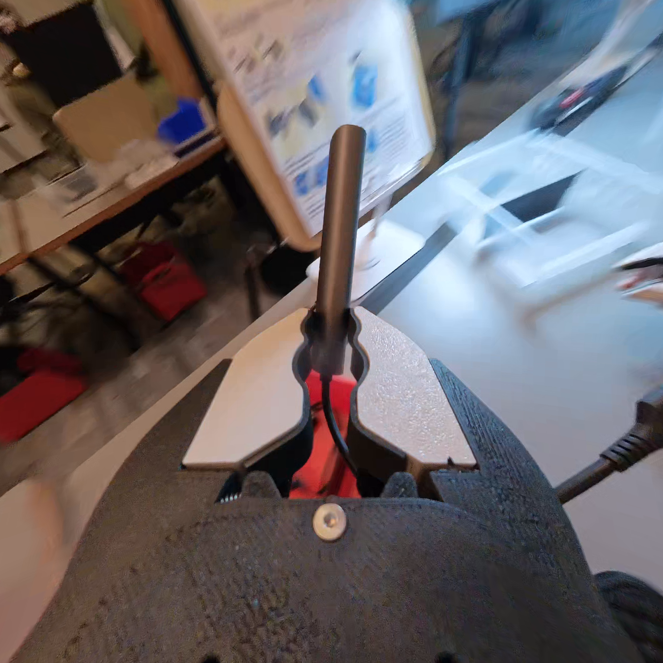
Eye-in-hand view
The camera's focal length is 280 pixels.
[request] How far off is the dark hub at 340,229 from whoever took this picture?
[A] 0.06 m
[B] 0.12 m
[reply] B
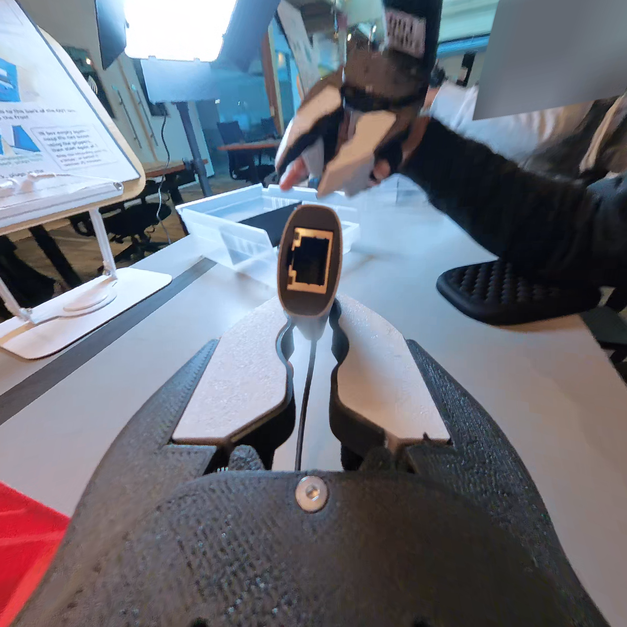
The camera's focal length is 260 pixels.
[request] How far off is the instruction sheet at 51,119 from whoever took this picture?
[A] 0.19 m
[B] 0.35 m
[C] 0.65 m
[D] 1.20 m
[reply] B
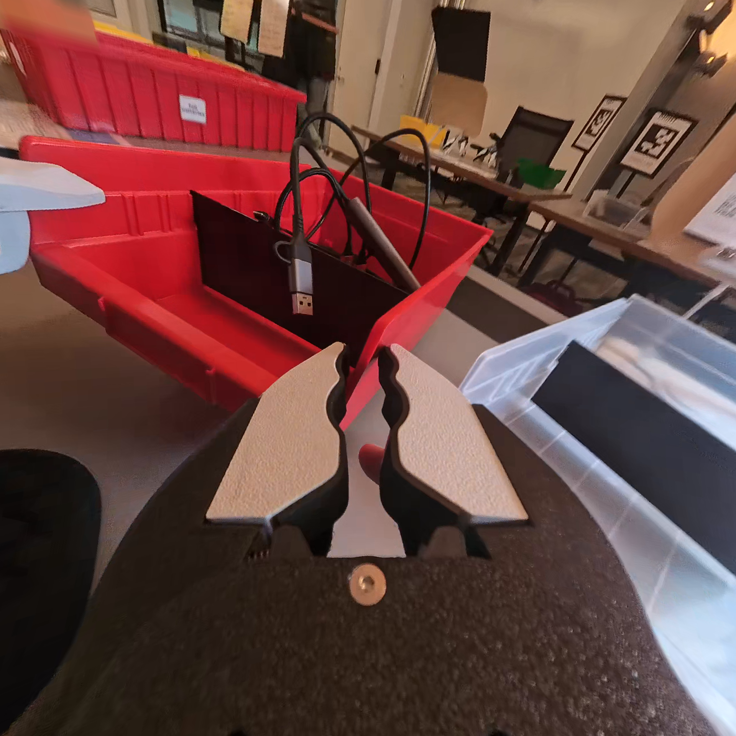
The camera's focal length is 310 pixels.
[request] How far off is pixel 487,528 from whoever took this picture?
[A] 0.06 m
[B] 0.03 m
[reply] A
